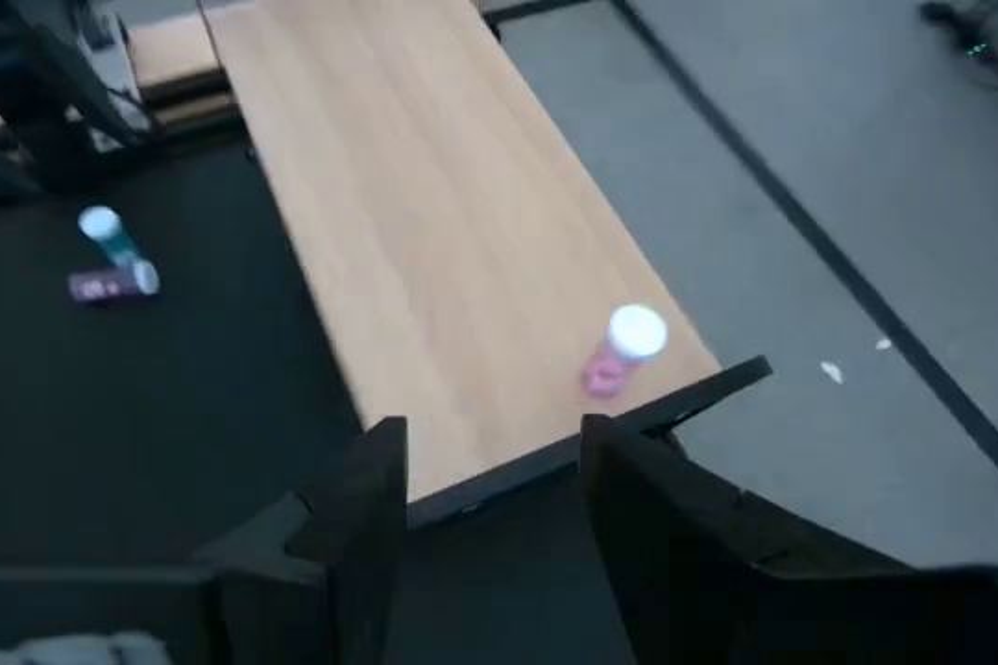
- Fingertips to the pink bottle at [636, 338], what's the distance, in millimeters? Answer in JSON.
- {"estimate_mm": 189}
